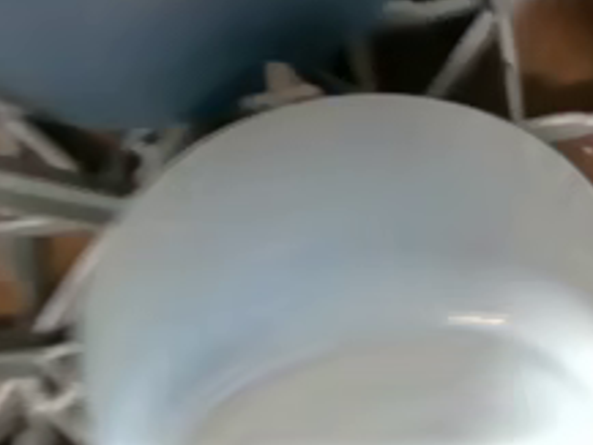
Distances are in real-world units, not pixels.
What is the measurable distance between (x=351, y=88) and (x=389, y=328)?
0.13 metres

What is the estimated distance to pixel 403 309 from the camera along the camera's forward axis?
136 millimetres

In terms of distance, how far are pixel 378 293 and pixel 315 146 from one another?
0.03 m

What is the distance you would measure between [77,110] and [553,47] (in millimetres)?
128

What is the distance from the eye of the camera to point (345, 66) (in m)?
0.26

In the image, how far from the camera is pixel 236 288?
0.14 meters

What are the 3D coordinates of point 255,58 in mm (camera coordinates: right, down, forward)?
(-10, -39, 216)

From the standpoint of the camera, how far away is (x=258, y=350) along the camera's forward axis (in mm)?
139

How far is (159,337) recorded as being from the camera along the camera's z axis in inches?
5.86

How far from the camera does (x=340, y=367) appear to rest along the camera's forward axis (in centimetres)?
13.6

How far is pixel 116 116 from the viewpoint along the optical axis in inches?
9.19

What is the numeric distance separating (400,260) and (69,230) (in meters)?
0.16

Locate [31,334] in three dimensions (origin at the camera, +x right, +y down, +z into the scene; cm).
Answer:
(-8.3, 3.5, 27.9)

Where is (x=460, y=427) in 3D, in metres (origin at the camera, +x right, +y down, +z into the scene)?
(0.026, 0.032, 0.136)

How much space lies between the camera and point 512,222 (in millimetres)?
150

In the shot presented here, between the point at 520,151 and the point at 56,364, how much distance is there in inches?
6.75

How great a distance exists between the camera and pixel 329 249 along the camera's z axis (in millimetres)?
143
